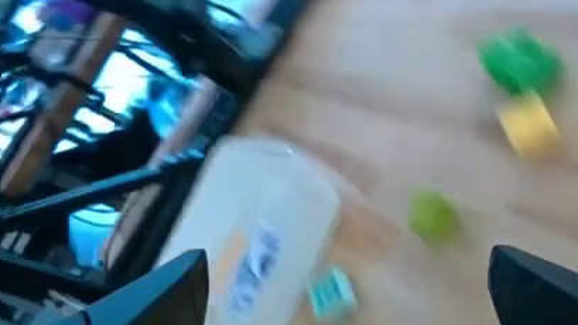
jaw tip to the teal dotted die @ (332, 296) distance = 29 centimetres
